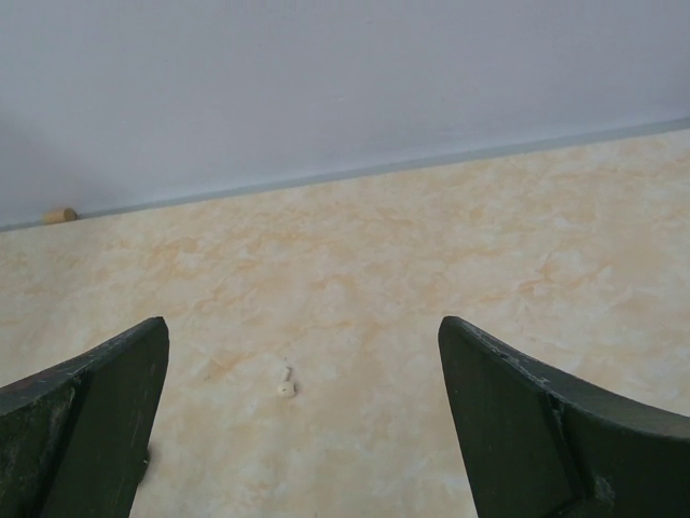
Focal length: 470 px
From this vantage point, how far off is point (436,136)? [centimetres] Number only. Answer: 57.2
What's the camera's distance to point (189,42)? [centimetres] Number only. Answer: 50.2
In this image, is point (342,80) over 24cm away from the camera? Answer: Yes
